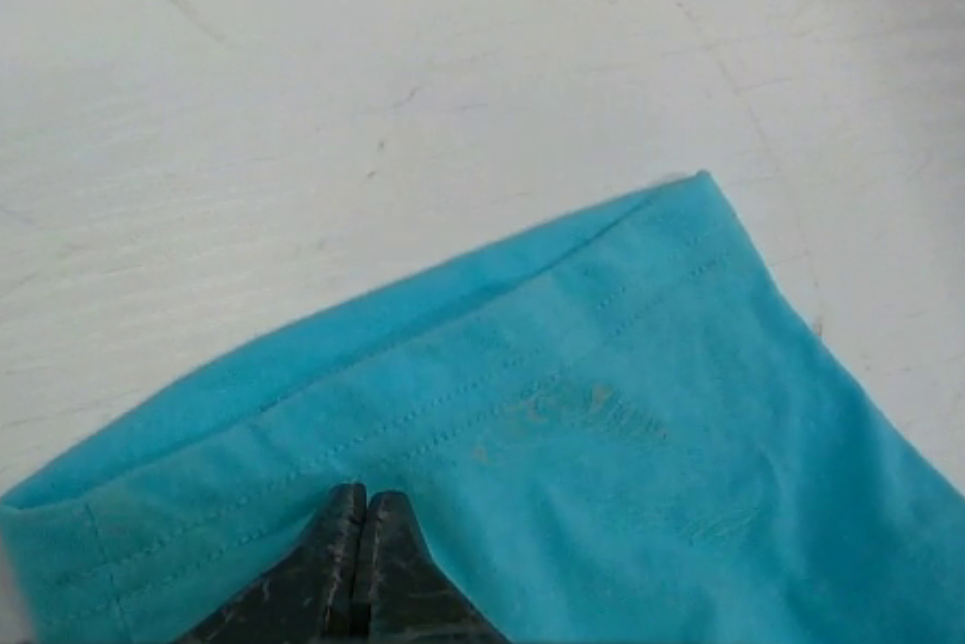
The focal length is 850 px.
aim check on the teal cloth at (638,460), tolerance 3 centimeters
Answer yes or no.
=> no
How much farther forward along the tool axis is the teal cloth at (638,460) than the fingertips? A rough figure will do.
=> I'd say 2 centimeters.
